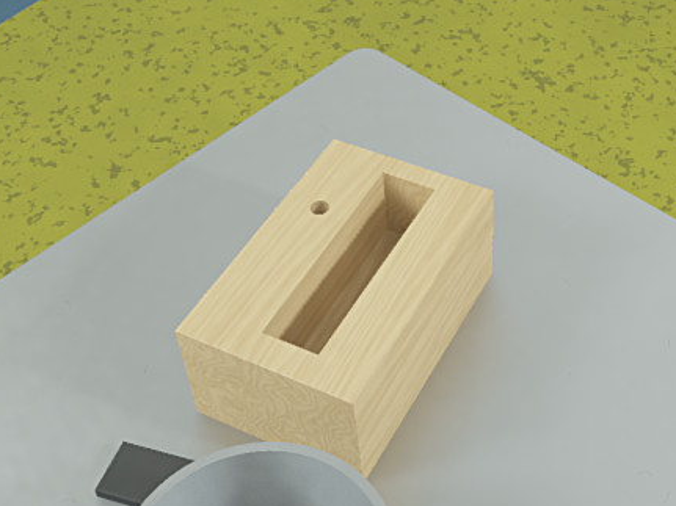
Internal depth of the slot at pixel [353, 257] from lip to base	38 mm
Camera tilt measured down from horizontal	47°
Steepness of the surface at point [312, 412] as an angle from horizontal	90°
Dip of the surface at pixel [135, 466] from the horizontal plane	0°
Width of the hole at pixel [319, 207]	9 mm
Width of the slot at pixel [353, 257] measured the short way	27 mm
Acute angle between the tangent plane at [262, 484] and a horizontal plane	68°
